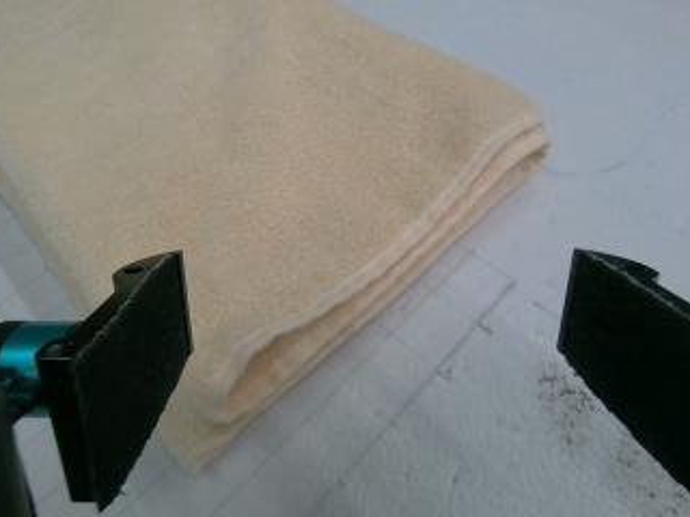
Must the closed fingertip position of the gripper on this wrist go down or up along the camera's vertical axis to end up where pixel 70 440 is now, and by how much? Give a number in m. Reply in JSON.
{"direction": "down", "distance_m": 0.019}

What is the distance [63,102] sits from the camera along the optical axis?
0.201 metres

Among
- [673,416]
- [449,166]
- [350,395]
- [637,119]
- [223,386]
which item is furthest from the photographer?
[637,119]

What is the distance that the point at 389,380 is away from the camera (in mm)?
157

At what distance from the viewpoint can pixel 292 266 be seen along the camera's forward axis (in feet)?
0.505

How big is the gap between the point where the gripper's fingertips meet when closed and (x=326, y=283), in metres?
0.039

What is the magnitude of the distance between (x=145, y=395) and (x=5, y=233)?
6.45 inches

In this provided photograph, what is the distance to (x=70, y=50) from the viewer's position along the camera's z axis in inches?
8.85

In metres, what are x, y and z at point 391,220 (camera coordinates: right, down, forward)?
(0.016, -0.013, 0.166)

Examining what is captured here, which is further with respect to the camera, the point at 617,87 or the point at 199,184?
the point at 617,87

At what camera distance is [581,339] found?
97 millimetres

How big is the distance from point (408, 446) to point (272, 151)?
0.117m

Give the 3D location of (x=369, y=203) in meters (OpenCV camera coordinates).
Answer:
(0.009, -0.020, 0.170)

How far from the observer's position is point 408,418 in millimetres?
150

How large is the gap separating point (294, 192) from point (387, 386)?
2.98 inches

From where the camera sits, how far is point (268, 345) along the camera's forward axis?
137 millimetres

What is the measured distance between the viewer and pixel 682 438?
0.074 m

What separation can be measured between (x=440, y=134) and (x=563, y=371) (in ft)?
0.322

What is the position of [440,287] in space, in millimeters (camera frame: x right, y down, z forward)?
(36, 11, 178)

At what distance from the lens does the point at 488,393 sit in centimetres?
15.5

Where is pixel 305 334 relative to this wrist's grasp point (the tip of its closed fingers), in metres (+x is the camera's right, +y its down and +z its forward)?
(-0.016, 0.017, 0.030)

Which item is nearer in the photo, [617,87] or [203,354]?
[203,354]

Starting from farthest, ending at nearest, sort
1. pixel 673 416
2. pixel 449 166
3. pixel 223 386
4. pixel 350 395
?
pixel 449 166 → pixel 350 395 → pixel 223 386 → pixel 673 416

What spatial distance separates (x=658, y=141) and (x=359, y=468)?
204 mm

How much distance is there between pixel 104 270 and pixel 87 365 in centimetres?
10.0

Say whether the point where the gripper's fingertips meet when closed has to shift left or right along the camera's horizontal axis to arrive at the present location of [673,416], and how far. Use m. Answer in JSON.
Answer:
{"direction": "right", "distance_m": 0.048}

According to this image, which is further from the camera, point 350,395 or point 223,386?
point 350,395
